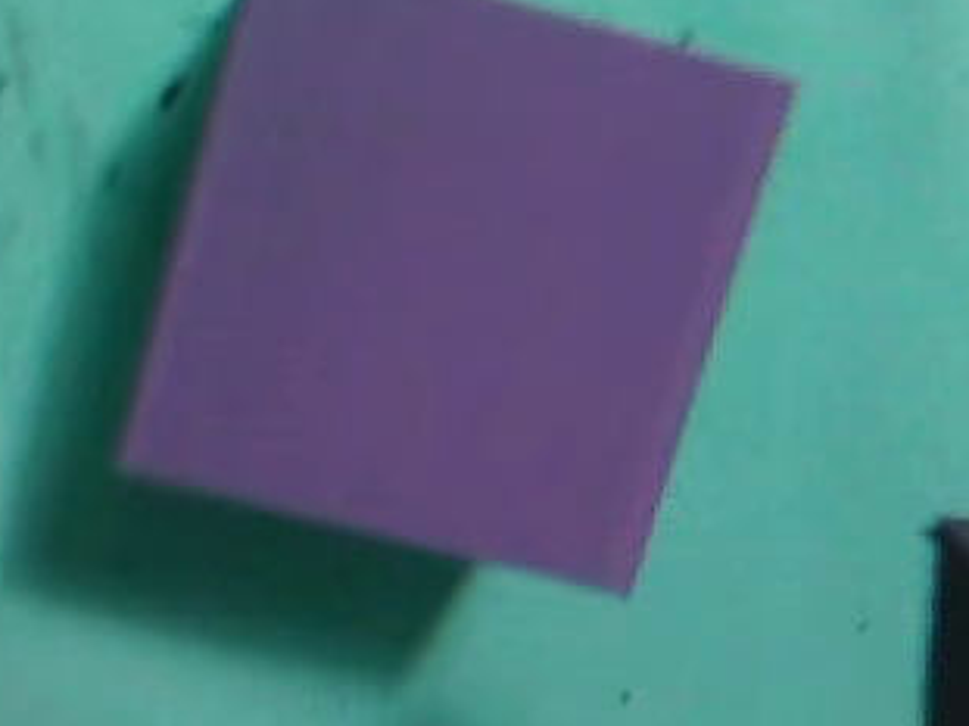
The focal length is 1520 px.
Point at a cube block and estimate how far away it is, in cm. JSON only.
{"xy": [462, 253], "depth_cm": 14.9}
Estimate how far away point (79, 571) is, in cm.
20.7
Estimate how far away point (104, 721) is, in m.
0.210
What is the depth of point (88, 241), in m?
0.201
